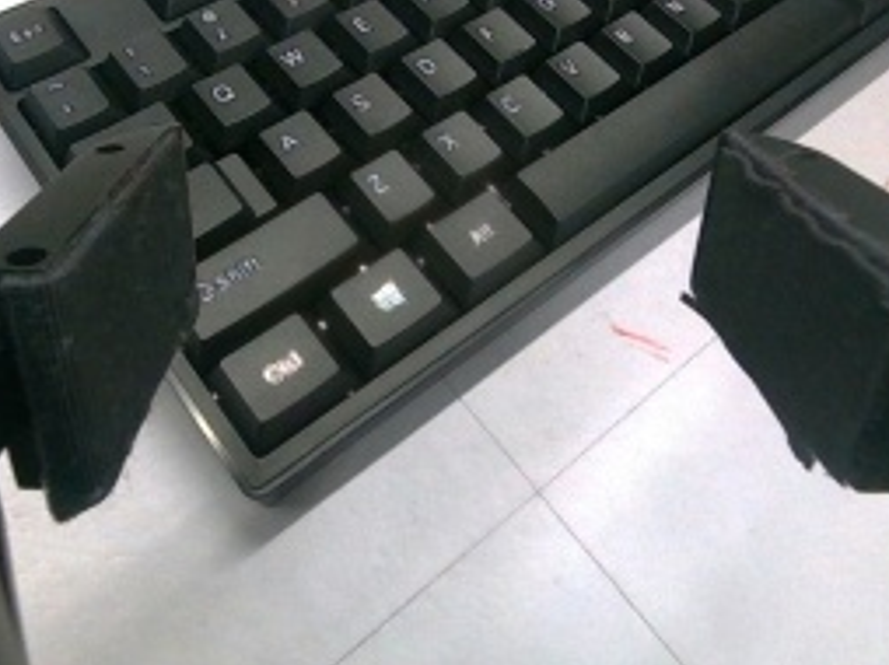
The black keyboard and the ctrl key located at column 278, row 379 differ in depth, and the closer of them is the ctrl key.
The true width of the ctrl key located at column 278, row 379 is 20 millimetres.
